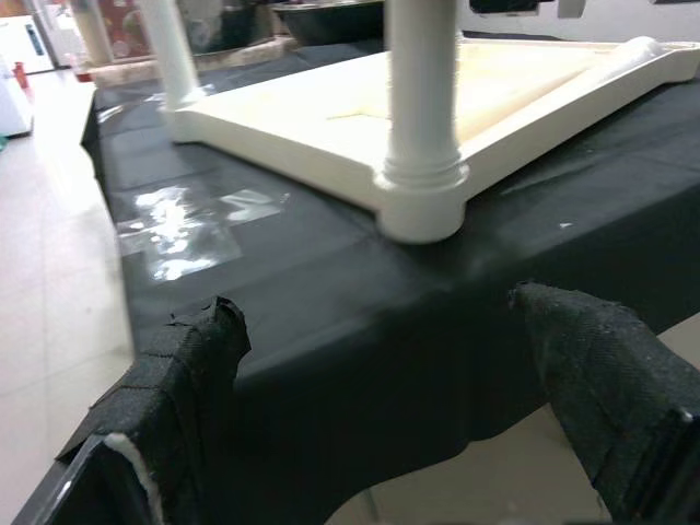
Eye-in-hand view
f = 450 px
Measure the straight-line distance from the surface at column 171, row 356 to the surface at column 244, row 219.

8.8 in

how much behind the surface at column 117, row 389 is the surface at column 487, row 291

5.5 in

What distance is the surface at column 171, row 356 from the camera at?

2.9 in

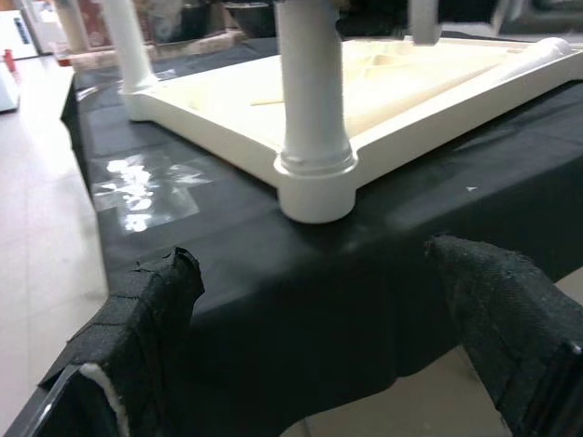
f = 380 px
Measure the straight-line distance from the surface at column 497, row 314 to the surface at column 145, row 338.

2.7 in

how much behind the surface at column 497, row 314 is the surface at column 502, row 124

10.3 in

What distance is the surface at column 145, row 338 from the camera at?

2.8 in

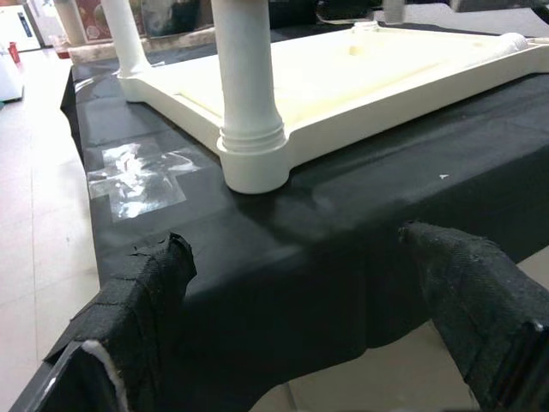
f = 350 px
Measure the straight-line distance from the surface at column 321, row 254 to the surface at column 476, row 134.

8.0 in

how much behind the surface at column 476, row 134 is the surface at column 2, row 296

32.8 in

What distance is the surface at column 404, row 129 from the camera at?

12.5 in

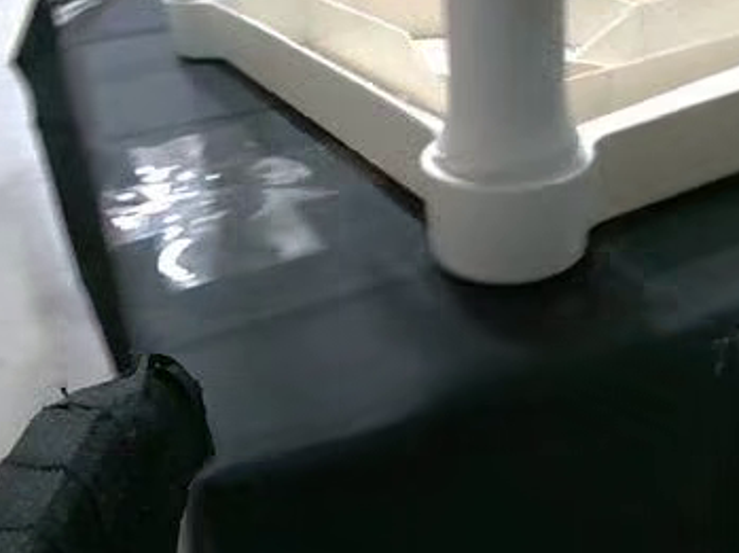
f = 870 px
Measure the straight-line distance from the surface at column 574, row 297 to the surface at column 606, row 172.

1.8 in

What distance is the surface at column 729, row 265 from the camera at?

9.7 in

